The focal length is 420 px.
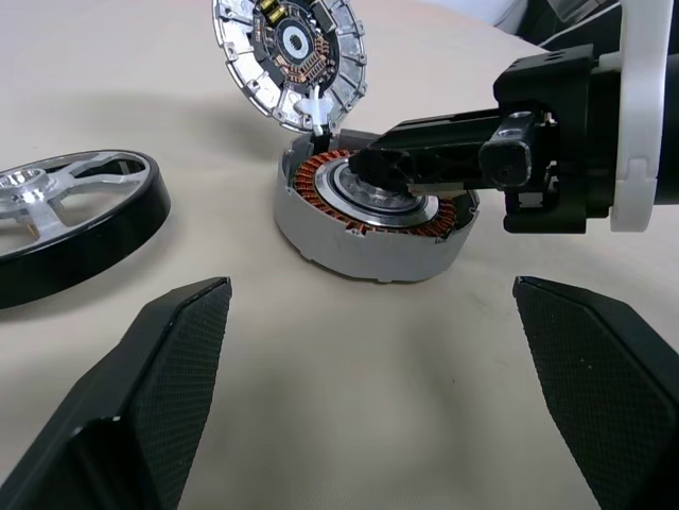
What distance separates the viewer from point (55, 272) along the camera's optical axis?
0.12 metres

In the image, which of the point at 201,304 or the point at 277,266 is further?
the point at 277,266

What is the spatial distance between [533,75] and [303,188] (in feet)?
0.31

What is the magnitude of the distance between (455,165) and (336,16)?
120mm

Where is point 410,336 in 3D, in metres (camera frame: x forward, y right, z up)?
(0.159, 0.027, -0.031)

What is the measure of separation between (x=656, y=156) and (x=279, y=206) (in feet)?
0.43

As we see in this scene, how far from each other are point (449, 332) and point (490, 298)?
0.114 feet

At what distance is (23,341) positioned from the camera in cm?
12.6

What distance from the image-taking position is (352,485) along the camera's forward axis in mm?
110

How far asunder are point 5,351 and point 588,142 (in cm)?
18.5

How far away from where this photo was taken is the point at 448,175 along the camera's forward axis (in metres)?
0.17

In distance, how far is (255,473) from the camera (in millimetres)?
101

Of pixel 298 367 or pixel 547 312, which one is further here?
pixel 298 367

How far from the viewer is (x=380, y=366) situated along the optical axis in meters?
0.14

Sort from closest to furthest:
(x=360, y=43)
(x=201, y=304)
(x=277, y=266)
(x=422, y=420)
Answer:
(x=201, y=304) → (x=422, y=420) → (x=277, y=266) → (x=360, y=43)

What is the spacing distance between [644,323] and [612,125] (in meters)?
0.07

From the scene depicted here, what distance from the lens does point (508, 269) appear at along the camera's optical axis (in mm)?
206

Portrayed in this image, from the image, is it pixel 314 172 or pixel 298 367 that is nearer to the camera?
pixel 298 367

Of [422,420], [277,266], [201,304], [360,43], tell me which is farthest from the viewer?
[360,43]

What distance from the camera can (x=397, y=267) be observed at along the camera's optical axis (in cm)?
16.9

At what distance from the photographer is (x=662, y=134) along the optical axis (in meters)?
0.11

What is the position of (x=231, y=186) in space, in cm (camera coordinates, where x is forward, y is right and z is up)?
(21.1, -5.4, 3.5)

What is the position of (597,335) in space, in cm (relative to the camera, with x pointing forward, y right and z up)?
(7.0, 4.4, -1.4)
